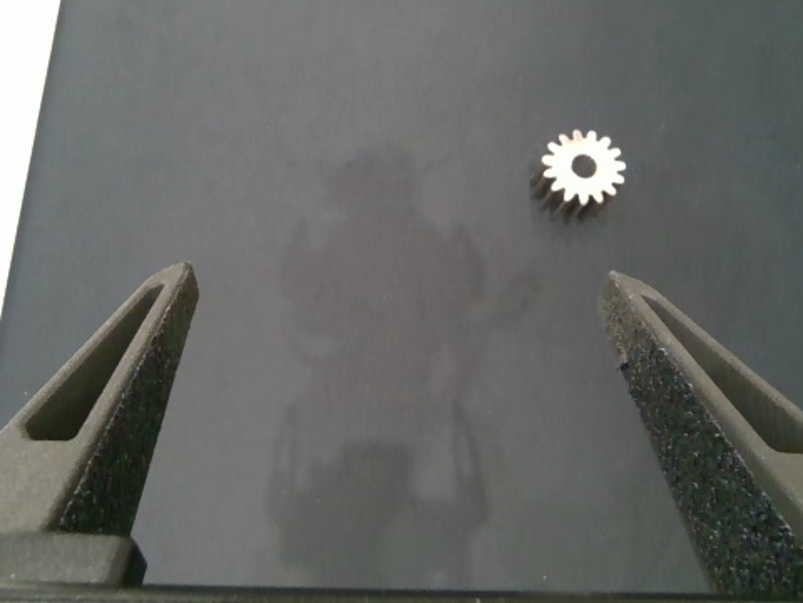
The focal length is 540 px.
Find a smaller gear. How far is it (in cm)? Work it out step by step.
Pixel: (577, 176)
Endpoints: (544, 157), (615, 189)
Size in the image = sqrt((615 - 544)**2 + (189 - 157)**2) = 78 px
Actual size ~ 4.6 cm
Depth = focal length * actual size / size in the image = 540 * 4.6 / 78 = 31.8 cm
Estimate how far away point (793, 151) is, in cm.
36.6
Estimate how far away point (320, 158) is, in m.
0.378
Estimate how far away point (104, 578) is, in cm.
6.0
